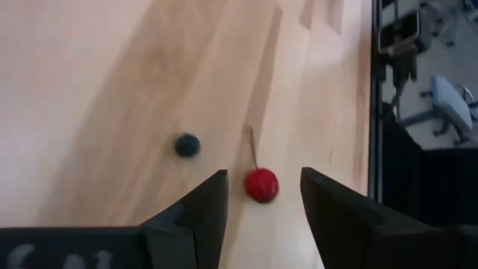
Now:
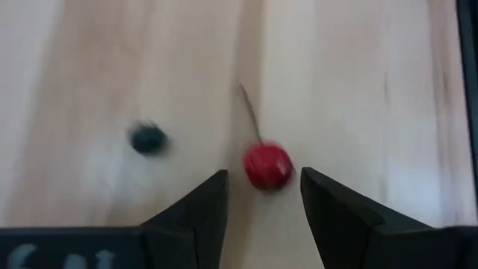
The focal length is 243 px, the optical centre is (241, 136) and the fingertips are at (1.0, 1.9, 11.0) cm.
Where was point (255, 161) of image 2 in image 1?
[253, 179]
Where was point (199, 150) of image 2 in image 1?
[217, 164]
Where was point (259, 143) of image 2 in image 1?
[256, 168]
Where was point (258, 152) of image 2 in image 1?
[255, 173]
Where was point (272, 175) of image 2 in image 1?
[267, 191]
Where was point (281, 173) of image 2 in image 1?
[271, 190]
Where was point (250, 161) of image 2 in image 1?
[248, 179]
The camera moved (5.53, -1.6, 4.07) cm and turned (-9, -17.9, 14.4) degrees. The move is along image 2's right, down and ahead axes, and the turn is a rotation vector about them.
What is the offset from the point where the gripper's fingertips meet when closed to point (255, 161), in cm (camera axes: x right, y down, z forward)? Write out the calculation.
In image 1: (253, 179)
Lens distortion: small
Without the rotation = (253, 179) rotated by (9, 17.9, -14.4) degrees = (338, 128)
Disparity in x = 338 - 255 = 83 px
Pixels from centre = 338 - 241 = 97 px
Depth = (focal length * move right - pixels from centre * move ahead) / disparity = (243 * 5.53 - 97 * 4.07) / 83 = (1343.79 - 394.79) / 83 = 949 / 83 = 11.4 cm
Right of the camera = (x - centre x) * depth / focal length = (255 - 241) * 11.4 / 243 = 0.7 cm
Down from the camera = (y - centre y) * depth / focal length = (161 - 136) * 11.4 / 243 = 1.2 cm
From the fingertips = (right, down, depth) - fingertips = (0.7, 1.2, 11.4) - (1.0, 1.9, 11.0) = (-0.3, -0.7, 0.4) cm
Between the fingers? maybe
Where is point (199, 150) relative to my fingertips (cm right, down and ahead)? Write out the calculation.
In image 1: (217, 164)
Lens distortion: small
Without the rotation = (217, 164) rotated by (9, 17.9, -14.4) degrees = (296, 121)
Disparity in x = 296 - 199 = 97 px
Pixels from centre = 296 - 241 = 55 px
Depth = (focal length * move right - pixels from centre * move ahead) / disparity = (243 * 5.53 - 55 * 4.07) / 97 = (1343.79 - 223.85) / 97 = 1119.94 / 97 = 11.5 cm
Right of the camera = (x - centre x) * depth / focal length = (199 - 241) * 11.5 / 243 = -2.0 cm
Down from the camera = (y - centre y) * depth / focal length = (150 - 136) * 11.5 / 243 = 0.7 cm
From the fingertips = (right, down, depth) - fingertips = (-2.0, 0.7, 11.5) - (1.0, 1.9, 11.0) = (-3.0, -1.2, 0.5) cm
Between the fingers? maybe
